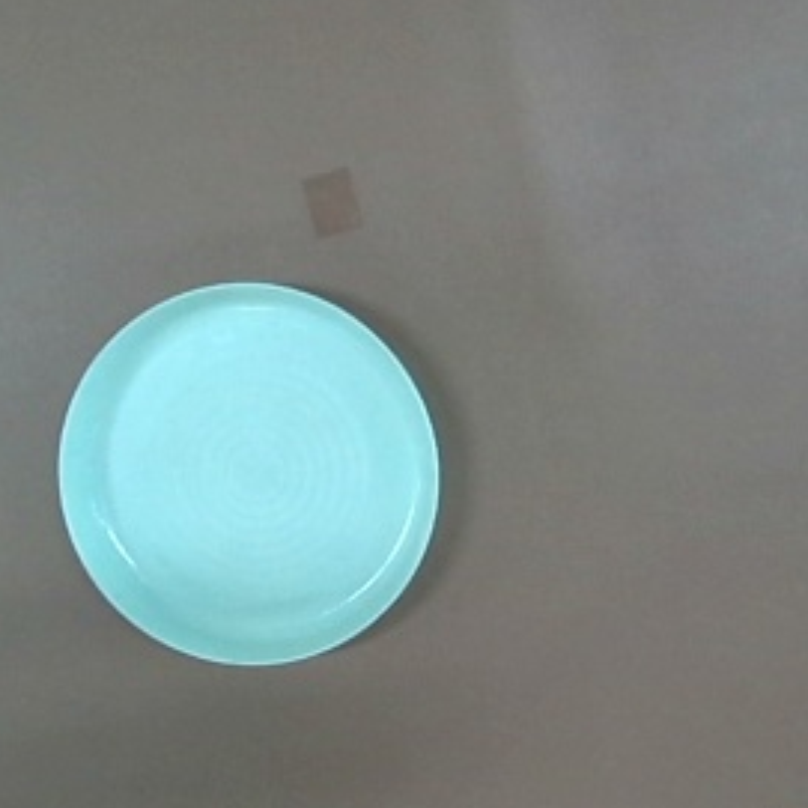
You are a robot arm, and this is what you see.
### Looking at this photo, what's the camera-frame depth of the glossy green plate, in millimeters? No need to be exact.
567

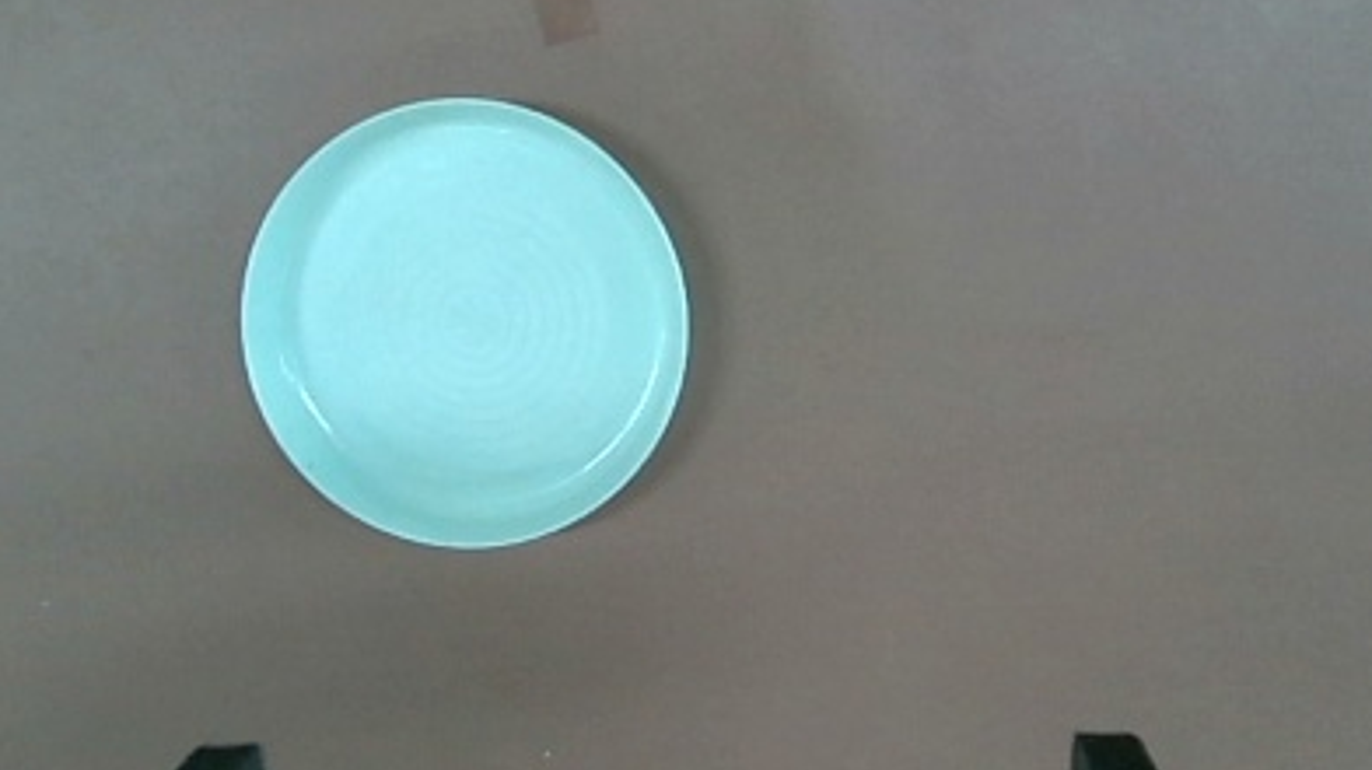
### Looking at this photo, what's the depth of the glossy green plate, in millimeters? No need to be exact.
567

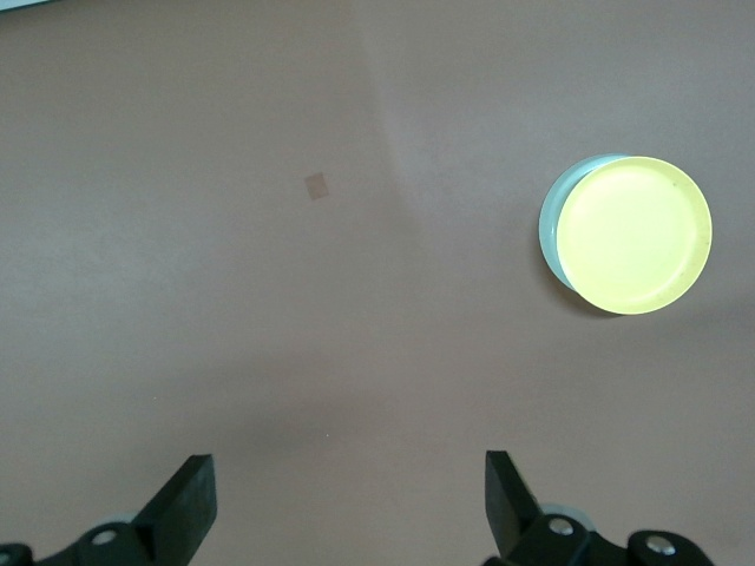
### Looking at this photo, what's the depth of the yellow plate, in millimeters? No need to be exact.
545

